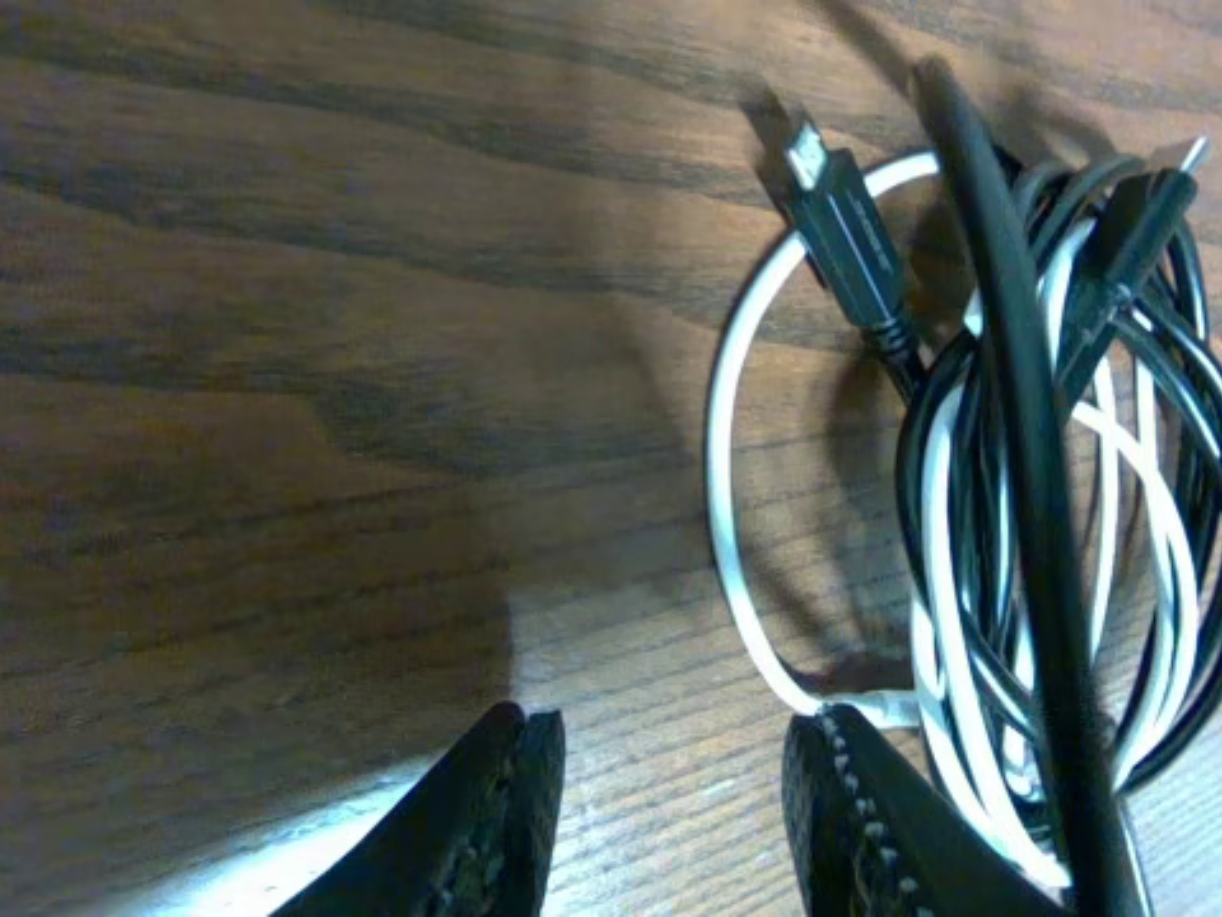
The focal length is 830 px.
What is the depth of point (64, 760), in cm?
7.8
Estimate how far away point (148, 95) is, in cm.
7.3
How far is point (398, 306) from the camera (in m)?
0.088
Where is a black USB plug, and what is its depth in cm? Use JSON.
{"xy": [838, 225], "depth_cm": 10.9}
